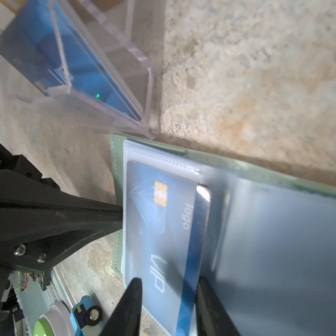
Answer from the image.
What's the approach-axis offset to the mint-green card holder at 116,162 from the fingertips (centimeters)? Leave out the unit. 7
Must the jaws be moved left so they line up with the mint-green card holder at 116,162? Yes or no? yes
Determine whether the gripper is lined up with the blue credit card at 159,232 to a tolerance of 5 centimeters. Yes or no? yes
